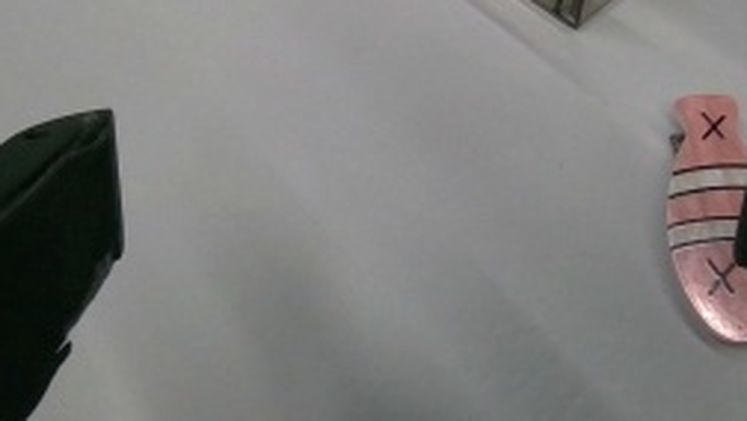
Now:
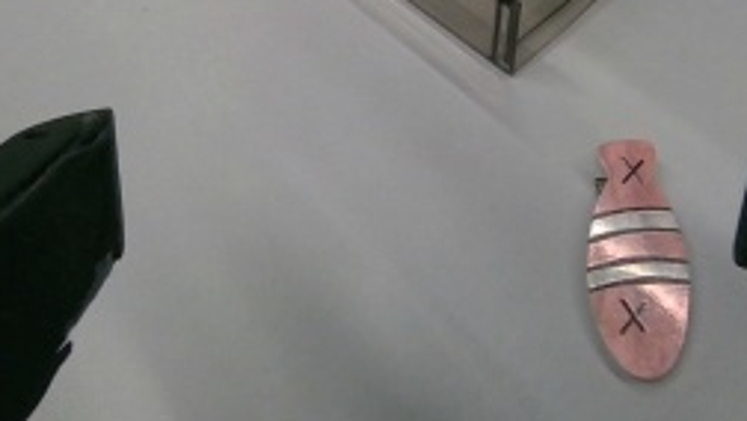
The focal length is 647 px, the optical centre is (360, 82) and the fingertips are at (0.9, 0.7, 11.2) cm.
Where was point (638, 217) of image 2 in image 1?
[721, 175]
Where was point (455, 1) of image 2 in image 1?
out of view
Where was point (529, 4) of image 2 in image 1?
out of view
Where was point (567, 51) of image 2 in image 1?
[635, 6]
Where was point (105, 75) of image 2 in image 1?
[143, 29]
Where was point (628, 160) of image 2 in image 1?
[709, 115]
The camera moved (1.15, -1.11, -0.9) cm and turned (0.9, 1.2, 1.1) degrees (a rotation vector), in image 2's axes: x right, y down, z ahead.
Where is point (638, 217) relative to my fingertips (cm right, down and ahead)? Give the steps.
In image 1: (721, 175)
Lens distortion: small
With the camera's turn undone = (721, 175) rotated by (-0.9, -1.2, -1.1) degrees = (706, 178)
Disparity in x = 706 - 638 = 68 px
Pixels from centre = 706 - 360 = 346 px
Depth = (focal length · move right - pixels from centre · move ahead) / disparity = (647 · 1.15 - 346 · (-0.9)) / 68 = (744.05 - (-311.4)) / 68 = 1055.45 / 68 = 15.5 cm
Right of the camera = (x - centre x) · depth / focal length = (638 - 360) · 15.5 / 647 = 6.7 cm
Down from the camera = (y - centre y) · depth / focal length = (217 - 82) · 15.5 / 647 = 3.2 cm
From the fingertips = (right, down, depth) - fingertips = (6.7, 3.2, 15.5) - (0.9, 0.7, 11.2) = (5.8, 2.5, 4.3) cm
Would closing now pinch that exact spot? no
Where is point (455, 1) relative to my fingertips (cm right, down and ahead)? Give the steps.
In image 1: out of view, so can't triangulate
Depth by eye ≈ 18.9 cm
Right of the camera = (x - centre x) · depth / focal length = (455 - 360) · 18.9 / 647 = 2.8 cm
Down from the camera = (y - centre y) · depth / focal length = (1 - 82) · 18.9 / 647 = -2.4 cm
From the fingertips = (right, down, depth) - fingertips = (2.8, -2.4, 18.9) - (0.9, 0.7, 11.2) = (1.9, -3.1, 7.7) cm
Would closing now pinch that exact spot? no
